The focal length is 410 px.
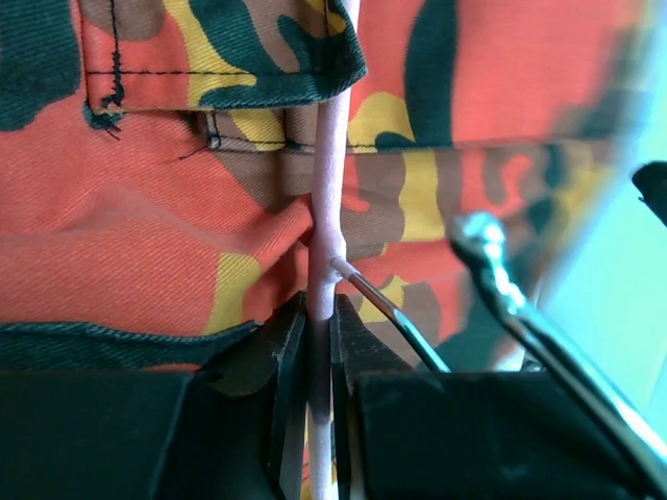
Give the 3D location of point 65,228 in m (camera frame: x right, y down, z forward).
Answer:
(-0.070, -0.007, 0.104)

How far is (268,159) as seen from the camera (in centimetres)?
13.2

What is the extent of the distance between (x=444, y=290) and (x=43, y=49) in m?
0.17

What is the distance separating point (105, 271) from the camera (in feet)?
0.33

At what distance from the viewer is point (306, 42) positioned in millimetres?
118

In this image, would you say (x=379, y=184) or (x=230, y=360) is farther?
(x=379, y=184)

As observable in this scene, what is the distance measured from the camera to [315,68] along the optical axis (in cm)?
11.9

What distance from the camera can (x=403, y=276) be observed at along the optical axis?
176 mm

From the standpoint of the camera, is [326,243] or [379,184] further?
[379,184]

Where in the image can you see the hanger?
(321,208)

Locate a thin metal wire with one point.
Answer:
(391,313)

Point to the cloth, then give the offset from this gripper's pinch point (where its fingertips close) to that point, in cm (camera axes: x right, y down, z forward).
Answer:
(156,208), offset (-4.5, -2.9, -3.6)

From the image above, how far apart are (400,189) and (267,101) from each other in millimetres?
68

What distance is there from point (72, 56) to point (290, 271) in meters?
0.08

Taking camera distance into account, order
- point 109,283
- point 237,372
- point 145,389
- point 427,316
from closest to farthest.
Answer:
point 145,389 → point 237,372 → point 109,283 → point 427,316

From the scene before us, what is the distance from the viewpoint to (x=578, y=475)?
2.9 cm

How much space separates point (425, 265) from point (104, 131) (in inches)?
5.12

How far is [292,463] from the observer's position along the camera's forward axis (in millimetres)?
82

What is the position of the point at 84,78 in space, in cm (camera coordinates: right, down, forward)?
(-6.4, -4.5, 10.2)

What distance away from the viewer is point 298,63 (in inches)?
4.65
